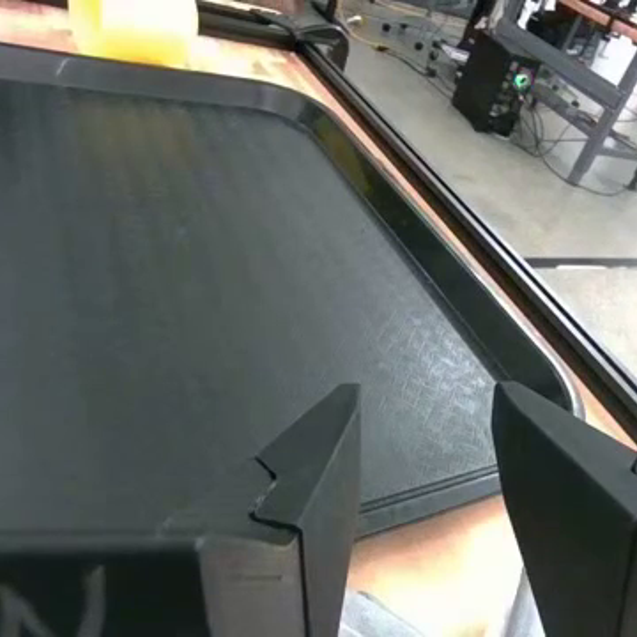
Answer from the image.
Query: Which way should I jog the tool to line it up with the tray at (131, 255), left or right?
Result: That's left.
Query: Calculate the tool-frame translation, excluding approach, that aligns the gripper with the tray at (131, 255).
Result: You'd move 6.1 in to the left and 1.0 in down.
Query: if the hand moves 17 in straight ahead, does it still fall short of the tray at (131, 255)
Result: nope
